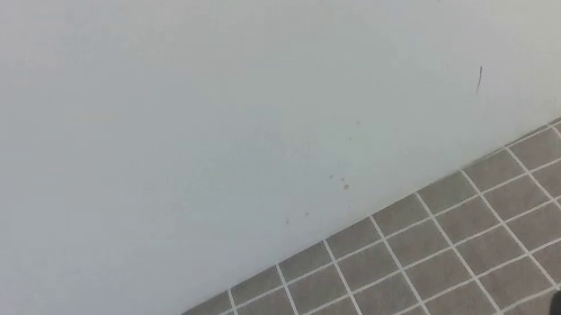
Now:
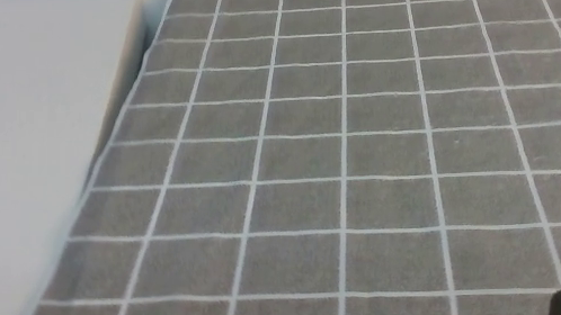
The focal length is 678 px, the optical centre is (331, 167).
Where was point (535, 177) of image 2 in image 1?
out of view
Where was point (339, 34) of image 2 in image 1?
out of view
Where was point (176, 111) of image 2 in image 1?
out of view
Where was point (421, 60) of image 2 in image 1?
out of view
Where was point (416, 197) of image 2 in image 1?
out of view
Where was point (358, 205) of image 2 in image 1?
out of view
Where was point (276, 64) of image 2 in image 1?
out of view
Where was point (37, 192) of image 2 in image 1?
out of view
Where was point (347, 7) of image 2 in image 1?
out of view
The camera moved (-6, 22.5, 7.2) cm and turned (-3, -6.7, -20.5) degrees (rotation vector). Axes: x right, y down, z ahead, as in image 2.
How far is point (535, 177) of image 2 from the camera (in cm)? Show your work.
In image 1: out of view, so can't triangulate
Depth ≈ 37.0 cm
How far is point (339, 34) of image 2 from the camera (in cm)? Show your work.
In image 1: out of view, so can't triangulate
Depth ≈ 50.1 cm
